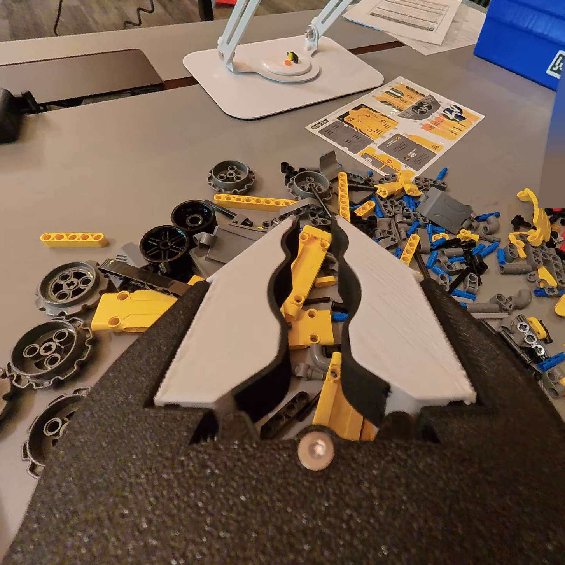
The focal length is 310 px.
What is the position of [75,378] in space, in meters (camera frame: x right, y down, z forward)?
(-0.112, 0.050, 0.194)

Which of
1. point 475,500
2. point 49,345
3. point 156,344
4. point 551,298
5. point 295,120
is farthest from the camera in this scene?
point 295,120

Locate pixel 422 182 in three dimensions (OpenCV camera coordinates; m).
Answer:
(0.132, -0.095, 0.272)

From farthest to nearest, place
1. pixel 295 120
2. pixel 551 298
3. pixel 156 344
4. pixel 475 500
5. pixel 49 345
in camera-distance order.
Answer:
pixel 295 120 > pixel 551 298 > pixel 49 345 > pixel 156 344 > pixel 475 500

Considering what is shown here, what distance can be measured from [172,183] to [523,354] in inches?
11.50

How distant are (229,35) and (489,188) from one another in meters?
0.319

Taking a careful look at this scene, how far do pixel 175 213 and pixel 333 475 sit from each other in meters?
0.214

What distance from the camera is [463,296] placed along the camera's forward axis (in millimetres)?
213

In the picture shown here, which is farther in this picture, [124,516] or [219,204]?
[219,204]

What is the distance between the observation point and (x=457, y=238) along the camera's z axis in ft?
0.790

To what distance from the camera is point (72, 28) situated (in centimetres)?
198.9

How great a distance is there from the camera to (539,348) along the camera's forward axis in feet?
0.632

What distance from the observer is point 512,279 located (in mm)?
225

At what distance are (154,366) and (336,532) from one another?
0.160ft

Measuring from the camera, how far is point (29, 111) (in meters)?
0.321

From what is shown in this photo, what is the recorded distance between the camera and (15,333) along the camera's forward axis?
0.685ft

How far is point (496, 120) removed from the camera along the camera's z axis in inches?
13.41

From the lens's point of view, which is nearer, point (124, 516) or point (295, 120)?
point (124, 516)

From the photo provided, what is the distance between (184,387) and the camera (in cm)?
7.1

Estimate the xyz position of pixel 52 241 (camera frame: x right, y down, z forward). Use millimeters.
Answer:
(-155, -31, 233)

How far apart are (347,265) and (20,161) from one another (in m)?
0.319
